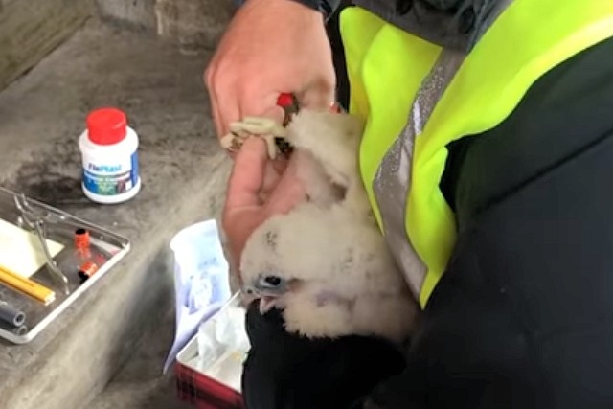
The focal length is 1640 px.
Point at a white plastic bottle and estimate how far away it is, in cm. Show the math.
Location: (109, 157)
Opposite edges: (105, 108), (113, 203)
Size in pixels = √((113 − 105)² + (203 − 108)²) = 95 px
True size ≈ 10.2 cm
Distance = focal length × true size ÷ size in pixels = 1640 × 10.2 ÷ 95 = 176.1 cm
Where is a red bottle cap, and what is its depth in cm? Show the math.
Location: (106, 125)
Opposite edges: (87, 128), (126, 124)
Size in pixels = √((126 − 87)² + (128 − 124)²) = 39 px
True size ≈ 4.2 cm
Distance = focal length × true size ÷ size in pixels = 1640 × 4.2 ÷ 39 = 176.6 cm
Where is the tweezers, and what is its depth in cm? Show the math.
Location: (39, 229)
Opposite edges: (20, 195), (67, 293)
Size in pixels = √((67 − 20)² + (293 − 195)²) = 109 px
True size ≈ 11.7 cm
Distance = focal length × true size ÷ size in pixels = 1640 × 11.7 ÷ 109 = 176.0 cm
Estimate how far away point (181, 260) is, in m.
1.817
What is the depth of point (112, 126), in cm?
174.3
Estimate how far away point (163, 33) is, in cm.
207.7
